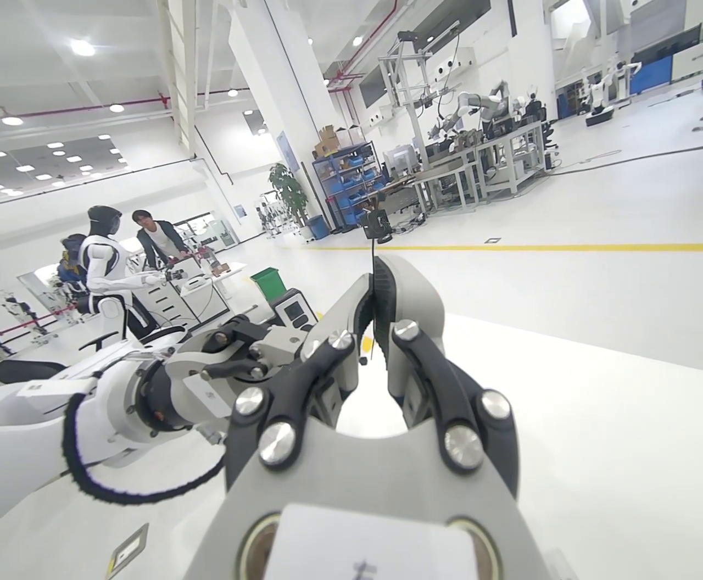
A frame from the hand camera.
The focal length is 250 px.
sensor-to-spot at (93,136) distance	4.84 meters.
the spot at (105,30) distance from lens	3.49 meters.
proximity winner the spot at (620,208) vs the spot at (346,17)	The spot at (620,208).
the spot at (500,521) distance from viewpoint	0.05 meters.
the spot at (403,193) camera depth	4.22 meters.
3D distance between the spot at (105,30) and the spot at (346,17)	3.87 meters.
